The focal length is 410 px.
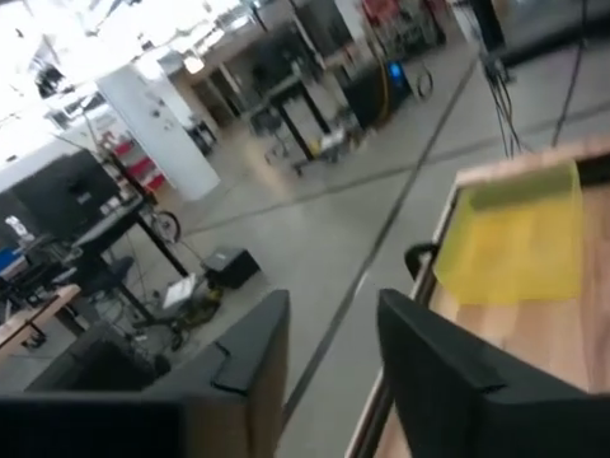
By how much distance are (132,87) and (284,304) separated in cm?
605.1

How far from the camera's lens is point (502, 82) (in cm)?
119.0

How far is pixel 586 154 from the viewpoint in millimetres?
753

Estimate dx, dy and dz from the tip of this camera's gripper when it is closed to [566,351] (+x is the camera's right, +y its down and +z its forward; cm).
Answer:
(29.9, 12.4, 37.5)

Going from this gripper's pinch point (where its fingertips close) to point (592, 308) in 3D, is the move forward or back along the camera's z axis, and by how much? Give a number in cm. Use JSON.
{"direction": "forward", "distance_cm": 40.2}

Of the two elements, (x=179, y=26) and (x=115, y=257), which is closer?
(x=115, y=257)

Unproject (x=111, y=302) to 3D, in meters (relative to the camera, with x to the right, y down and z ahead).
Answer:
(-1.867, 0.703, 3.897)

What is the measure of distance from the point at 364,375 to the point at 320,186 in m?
2.667

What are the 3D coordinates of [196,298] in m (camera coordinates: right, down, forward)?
(-0.923, 0.586, 3.458)

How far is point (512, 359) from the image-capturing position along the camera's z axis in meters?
0.069

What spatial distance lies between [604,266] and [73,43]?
229.04 inches

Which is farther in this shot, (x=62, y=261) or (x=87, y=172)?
(x=62, y=261)

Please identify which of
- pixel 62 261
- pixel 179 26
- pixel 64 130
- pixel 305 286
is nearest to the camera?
pixel 305 286

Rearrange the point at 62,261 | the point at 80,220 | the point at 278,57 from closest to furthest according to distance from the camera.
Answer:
the point at 80,220
the point at 62,261
the point at 278,57

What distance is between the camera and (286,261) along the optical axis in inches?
129.19

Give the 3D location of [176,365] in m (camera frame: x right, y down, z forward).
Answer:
(-0.912, 0.963, 2.865)

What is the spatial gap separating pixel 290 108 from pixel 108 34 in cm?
249.5

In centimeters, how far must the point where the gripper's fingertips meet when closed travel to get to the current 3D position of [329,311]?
234.4

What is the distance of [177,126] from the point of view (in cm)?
568.0

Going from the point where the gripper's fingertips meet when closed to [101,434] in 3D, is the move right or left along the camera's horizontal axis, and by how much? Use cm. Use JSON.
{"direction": "left", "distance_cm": 2.6}

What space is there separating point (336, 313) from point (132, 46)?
4756 millimetres

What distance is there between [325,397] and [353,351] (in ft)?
0.867

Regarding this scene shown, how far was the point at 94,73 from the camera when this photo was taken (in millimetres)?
5148

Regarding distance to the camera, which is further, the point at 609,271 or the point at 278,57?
the point at 278,57

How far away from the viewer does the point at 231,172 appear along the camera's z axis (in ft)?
21.872

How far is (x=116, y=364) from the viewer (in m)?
2.433

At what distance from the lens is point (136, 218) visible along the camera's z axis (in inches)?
130.90
